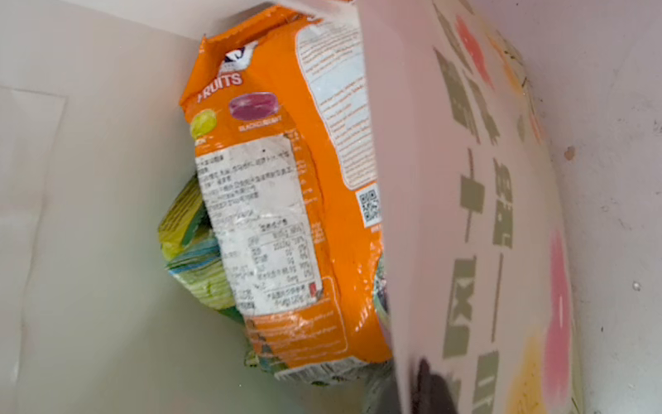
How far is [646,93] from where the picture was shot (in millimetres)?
297

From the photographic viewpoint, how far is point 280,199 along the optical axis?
249 millimetres

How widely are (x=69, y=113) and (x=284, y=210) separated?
9.7 centimetres

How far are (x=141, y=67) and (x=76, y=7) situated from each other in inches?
1.42

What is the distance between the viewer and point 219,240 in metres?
0.265

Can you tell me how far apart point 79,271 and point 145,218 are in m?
0.033

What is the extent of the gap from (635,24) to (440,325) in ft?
0.947

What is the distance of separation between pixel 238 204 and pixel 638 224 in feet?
0.717

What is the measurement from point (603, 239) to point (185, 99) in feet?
0.779

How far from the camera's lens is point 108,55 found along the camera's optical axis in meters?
0.248

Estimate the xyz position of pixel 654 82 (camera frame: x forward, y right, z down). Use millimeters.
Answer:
(295, 187, -66)

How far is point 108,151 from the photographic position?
0.264 meters

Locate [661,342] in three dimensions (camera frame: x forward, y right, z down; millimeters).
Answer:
(299, 180, 68)

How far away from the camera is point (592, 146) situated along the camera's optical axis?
12.29 inches

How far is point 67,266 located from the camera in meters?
0.265

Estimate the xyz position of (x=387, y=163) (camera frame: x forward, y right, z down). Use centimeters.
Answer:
(8.0, 0.8, -0.6)

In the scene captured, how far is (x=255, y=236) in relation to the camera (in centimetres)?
25.5

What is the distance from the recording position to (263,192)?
251mm
